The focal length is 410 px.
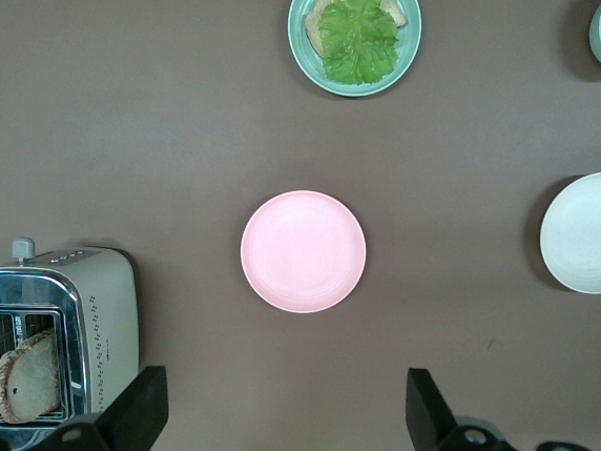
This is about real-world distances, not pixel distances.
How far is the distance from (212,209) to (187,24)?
0.28 meters

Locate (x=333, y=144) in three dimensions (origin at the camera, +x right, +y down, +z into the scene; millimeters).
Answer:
(53, -127, 647)

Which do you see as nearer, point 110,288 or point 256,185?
point 110,288

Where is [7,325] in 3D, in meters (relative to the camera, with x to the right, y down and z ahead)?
(-0.375, 0.128, 0.525)

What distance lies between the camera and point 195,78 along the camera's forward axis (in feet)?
2.09

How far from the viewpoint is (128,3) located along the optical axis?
2.056 ft

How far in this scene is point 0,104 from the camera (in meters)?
0.65

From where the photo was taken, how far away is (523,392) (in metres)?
0.69

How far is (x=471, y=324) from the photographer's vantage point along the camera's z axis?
2.228 ft

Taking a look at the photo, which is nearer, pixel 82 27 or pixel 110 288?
pixel 110 288

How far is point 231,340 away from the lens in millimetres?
691

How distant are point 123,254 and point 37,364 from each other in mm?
213

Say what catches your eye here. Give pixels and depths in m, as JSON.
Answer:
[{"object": "pink plate", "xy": [303, 252], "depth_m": 0.666}]

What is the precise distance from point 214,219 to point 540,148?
0.54m

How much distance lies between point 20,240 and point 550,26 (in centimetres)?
82.1

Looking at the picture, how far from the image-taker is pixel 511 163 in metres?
0.64

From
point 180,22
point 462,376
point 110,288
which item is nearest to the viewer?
point 110,288

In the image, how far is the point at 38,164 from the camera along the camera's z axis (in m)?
0.66
